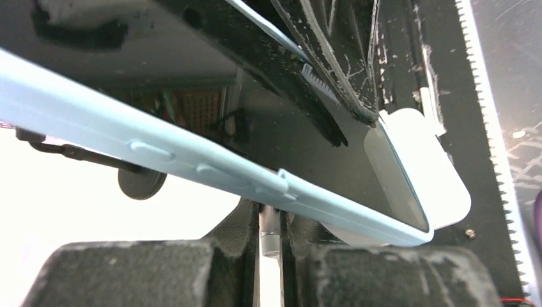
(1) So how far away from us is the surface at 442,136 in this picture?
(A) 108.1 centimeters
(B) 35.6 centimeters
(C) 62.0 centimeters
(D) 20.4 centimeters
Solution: B
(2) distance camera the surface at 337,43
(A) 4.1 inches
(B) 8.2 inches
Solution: A
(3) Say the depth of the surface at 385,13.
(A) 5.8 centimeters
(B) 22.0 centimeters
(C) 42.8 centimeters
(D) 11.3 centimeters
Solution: C
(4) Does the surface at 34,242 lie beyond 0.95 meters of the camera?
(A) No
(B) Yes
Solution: A
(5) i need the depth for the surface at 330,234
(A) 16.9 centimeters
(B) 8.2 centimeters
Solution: B
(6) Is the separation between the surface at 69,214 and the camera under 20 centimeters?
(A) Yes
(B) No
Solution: B
